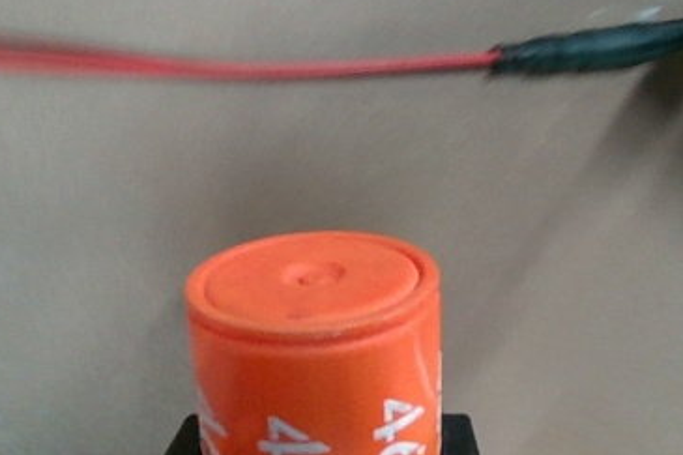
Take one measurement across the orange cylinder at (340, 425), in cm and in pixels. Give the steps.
Actual size ≈ 4.3 cm
Endpoints: (200, 429), (438, 423)
Size in the image = √((438 − 200)² + (429 − 423)²) = 238 px
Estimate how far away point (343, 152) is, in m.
0.186
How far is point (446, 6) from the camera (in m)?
0.184
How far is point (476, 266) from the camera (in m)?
0.200
